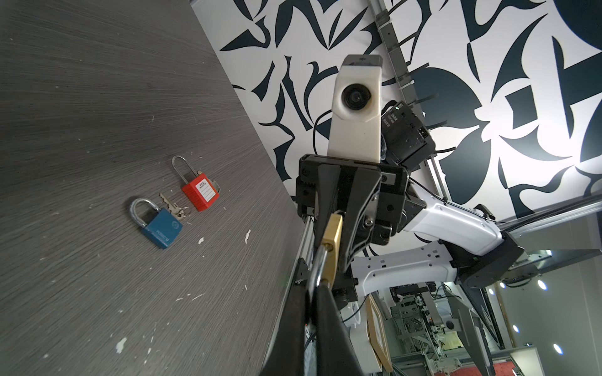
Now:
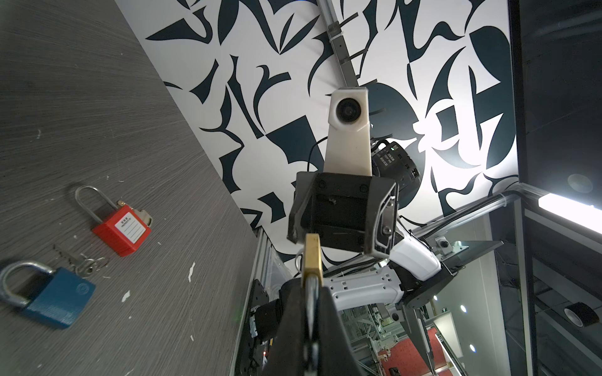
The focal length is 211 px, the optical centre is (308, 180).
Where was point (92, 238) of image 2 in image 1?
[181, 194]
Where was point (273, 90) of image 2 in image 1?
[321, 84]
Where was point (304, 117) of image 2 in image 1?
hidden
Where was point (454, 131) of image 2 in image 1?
[531, 116]
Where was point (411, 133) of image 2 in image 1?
[472, 120]
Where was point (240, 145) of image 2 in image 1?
[291, 137]
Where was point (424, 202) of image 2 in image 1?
[489, 200]
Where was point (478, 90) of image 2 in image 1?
[566, 65]
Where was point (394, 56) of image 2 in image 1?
[451, 37]
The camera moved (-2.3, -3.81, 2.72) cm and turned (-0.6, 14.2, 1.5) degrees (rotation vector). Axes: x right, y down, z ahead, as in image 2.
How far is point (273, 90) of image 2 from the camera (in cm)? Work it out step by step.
In image 1: (321, 84)
Lens distortion: small, but non-square pixels can throw off triangulation
Depth by eye ≈ 60.0 cm
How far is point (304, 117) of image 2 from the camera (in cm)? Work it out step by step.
In image 1: hidden, so can't triangulate
Depth by eye ≈ 63.2 cm
